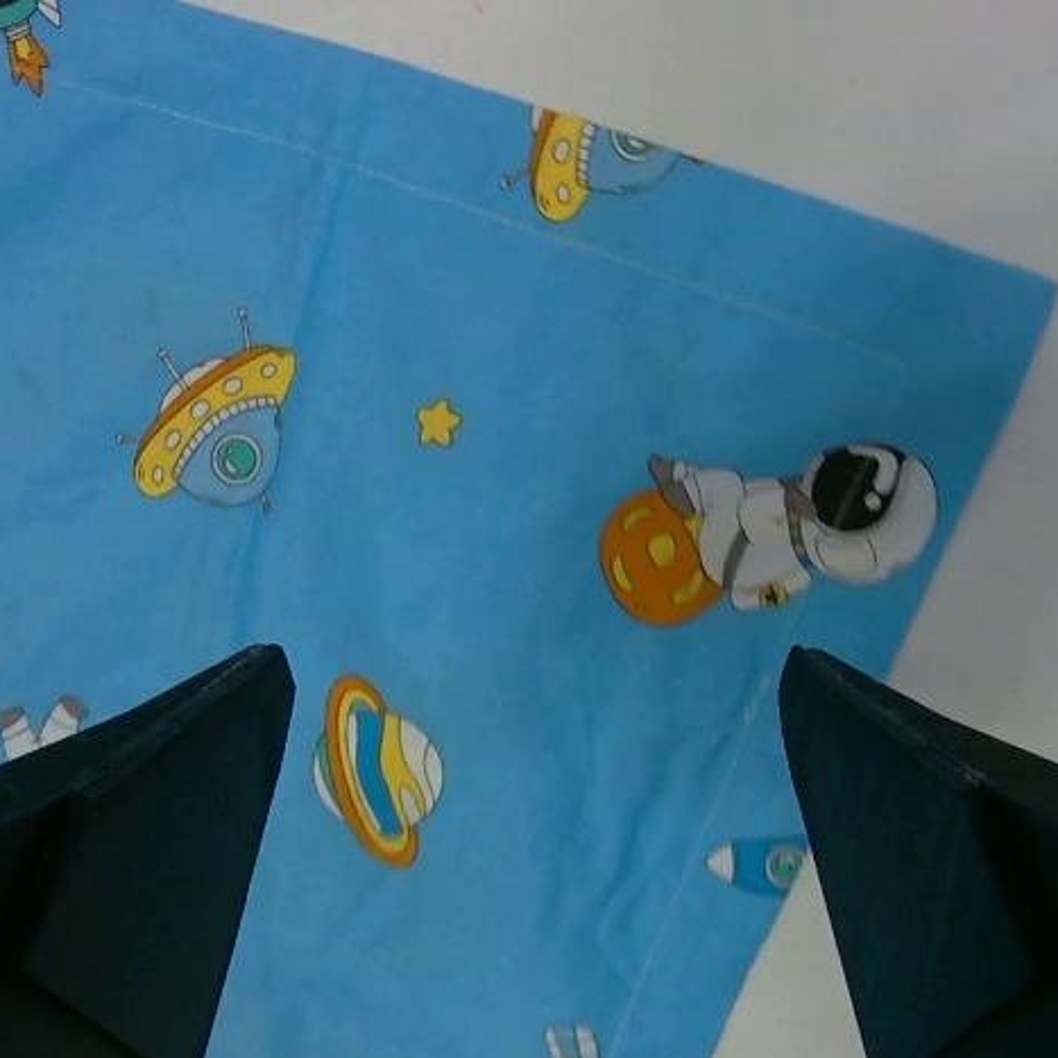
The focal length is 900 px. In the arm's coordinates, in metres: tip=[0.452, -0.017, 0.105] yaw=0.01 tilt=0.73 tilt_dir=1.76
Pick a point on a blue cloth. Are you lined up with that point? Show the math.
Blue cloth: pixel (499, 896)
Where the gripper would land if lowered vertically: (587, 570)
Gap right in the image ≈ -0.025 m
Gap up in the image ≈ -0.096 m
Image right, in the arm's axes = (cos(yaw), sin(yaw)) = (cos(0.01), sin(0.01)) = (1.000, 0.010)
Image up, in the arm's axes = (-sin(yaw), cos(yaw)) = (-0.010, 1.000)
Move = gap right * image right + gap up * image up = -0.025 * (1.000, 0.010) + (-0.096) * (-0.010, 1.000) = (-0.024, -0.096) m
Target = tip + move = (0.452, -0.017) + (-0.024, -0.096) = (0.428, -0.113) m
Distance to move = sqrt((-0.024)^2 + (-0.096)^2) = 0.099 m
Lined up (within 0.02 m)? 0.099 >= 0.02, so no
